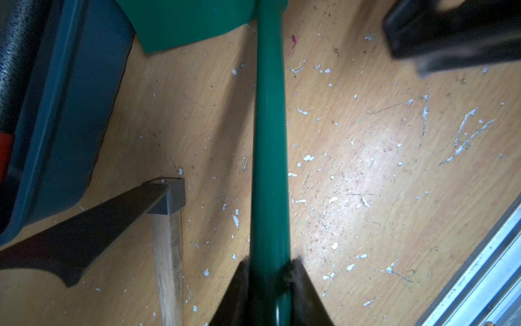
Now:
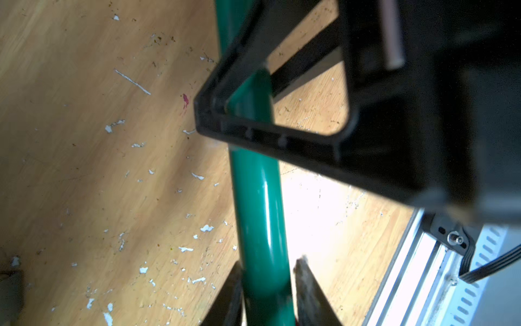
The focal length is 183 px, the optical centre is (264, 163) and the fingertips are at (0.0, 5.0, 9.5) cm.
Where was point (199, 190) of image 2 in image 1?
[303, 124]
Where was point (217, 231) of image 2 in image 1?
[317, 161]
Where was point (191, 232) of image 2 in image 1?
[295, 161]
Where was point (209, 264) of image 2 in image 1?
[309, 189]
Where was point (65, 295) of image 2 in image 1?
[209, 199]
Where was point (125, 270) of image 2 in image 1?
[246, 186]
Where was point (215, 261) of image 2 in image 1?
[314, 187]
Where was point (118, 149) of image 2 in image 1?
[241, 89]
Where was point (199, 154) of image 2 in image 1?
[304, 91]
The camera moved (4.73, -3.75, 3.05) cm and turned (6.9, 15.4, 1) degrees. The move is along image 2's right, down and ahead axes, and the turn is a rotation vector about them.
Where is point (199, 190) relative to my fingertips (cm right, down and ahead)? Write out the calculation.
Match in image 1: (303, 124)
Lens distortion: small
With the camera's turn undone = (303, 124) rotated by (-6.9, -15.4, -1) degrees = (252, 147)
Disparity in x = 252 - 199 = 53 px
Pixels from centre = 252 - 264 = -12 px
Depth = (focal length · move right - pixels from centre · move ahead) / disparity = (183 · 4.73 - (-12) · 3.05) / 53 = (865.59 - (-36.6)) / 53 = 902.19 / 53 = 17.0 cm
Right of the camera ≈ -6.1 cm
Down from the camera ≈ 2.3 cm
From the fingertips = (right, down, depth) - fingertips = (-6.1, 2.3, 17.0) - (0.0, 5.0, 9.5) = (-6.1, -2.7, 7.5) cm
If I closed now, would that point be between the fingertips? no
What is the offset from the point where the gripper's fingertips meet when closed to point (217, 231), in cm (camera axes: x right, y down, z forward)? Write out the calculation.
Match in image 1: (317, 161)
Lens distortion: small
With the camera's turn undone = (317, 161) rotated by (-6.9, -15.4, -1) degrees = (267, 182)
Disparity in x = 267 - 217 = 50 px
Pixels from centre = 267 - 264 = 3 px
Depth = (focal length · move right - pixels from centre · move ahead) / disparity = (183 · 4.73 - 3 · 3.05) / 50 = (865.59 - 9.15) / 50 = 856.44 / 50 = 17.1 cm
Right of the camera ≈ -4.4 cm
Down from the camera ≈ 5.9 cm
From the fingertips = (right, down, depth) - fingertips = (-4.4, 5.9, 17.1) - (0.0, 5.0, 9.5) = (-4.4, 0.9, 7.6) cm
If I closed now, would that point be between the fingertips? no
